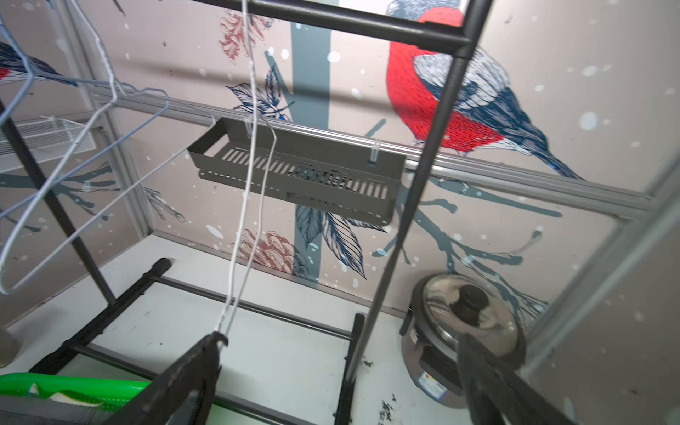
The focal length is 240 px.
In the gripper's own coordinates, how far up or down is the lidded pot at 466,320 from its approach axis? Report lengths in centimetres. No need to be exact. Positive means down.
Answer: 28
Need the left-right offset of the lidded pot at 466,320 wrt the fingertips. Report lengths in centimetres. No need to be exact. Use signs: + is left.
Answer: -23
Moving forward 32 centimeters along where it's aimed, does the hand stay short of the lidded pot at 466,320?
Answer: no
